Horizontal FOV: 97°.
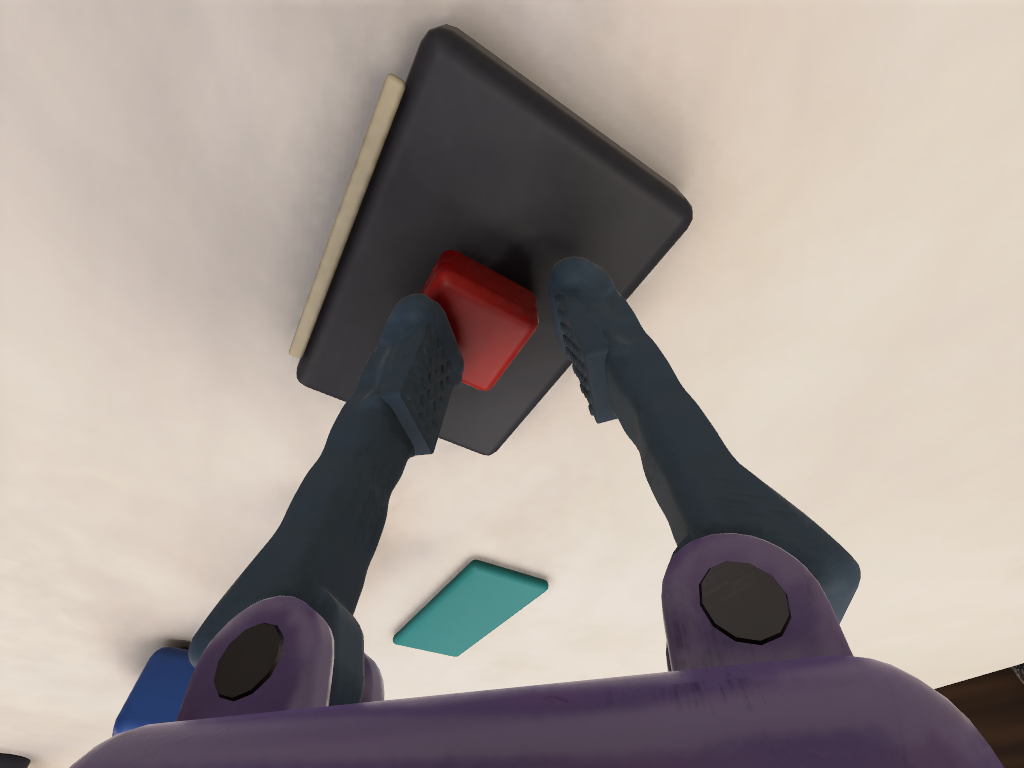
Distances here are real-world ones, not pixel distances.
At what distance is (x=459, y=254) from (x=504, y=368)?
3.9cm

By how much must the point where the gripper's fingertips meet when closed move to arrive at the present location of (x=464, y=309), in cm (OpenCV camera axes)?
(-1.1, -0.4, 0.0)

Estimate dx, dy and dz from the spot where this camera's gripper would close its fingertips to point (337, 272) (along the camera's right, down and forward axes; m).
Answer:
(-0.054, -0.018, 0.013)

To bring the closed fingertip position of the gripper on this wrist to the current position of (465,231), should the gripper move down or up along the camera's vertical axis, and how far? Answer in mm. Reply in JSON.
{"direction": "up", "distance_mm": 28}

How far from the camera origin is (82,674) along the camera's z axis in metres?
0.42

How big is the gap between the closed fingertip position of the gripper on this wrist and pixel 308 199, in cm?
7.8

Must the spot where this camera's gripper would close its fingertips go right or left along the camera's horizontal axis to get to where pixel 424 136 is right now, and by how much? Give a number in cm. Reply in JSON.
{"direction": "left", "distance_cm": 2.0}

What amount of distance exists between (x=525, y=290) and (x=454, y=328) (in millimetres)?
27

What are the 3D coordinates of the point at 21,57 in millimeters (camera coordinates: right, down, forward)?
(-135, -90, 125)

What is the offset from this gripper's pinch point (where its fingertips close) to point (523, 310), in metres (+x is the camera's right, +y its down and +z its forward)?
(0.006, -0.004, 0.004)

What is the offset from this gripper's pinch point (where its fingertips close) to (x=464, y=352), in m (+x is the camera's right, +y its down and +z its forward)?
(-0.012, 0.008, 0.010)

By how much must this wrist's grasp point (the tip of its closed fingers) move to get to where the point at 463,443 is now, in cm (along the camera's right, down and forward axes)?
(-1.8, 4.4, 6.2)

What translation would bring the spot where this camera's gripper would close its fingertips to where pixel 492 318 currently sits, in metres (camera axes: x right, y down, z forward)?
(-0.003, -0.001, 0.002)

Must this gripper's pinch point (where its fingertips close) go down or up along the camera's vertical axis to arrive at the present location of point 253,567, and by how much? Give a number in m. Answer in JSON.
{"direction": "down", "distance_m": 0.049}

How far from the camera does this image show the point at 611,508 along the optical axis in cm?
26.2

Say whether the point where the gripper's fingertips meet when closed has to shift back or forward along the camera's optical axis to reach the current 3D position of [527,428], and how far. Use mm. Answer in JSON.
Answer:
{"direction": "forward", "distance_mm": 85}

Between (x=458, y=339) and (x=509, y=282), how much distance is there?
0.03 m

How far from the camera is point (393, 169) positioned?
4.95 inches

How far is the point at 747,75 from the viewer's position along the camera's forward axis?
129 mm

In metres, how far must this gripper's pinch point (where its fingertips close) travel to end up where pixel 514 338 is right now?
0.009
